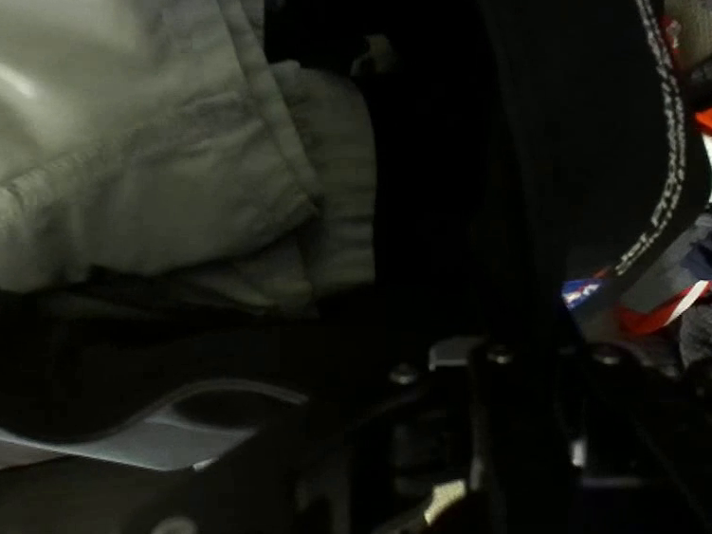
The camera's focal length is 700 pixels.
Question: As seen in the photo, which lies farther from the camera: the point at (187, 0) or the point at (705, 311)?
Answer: point at (705, 311)

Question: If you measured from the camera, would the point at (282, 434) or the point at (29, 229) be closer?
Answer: point at (282, 434)

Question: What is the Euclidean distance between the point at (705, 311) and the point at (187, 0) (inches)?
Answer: 30.9

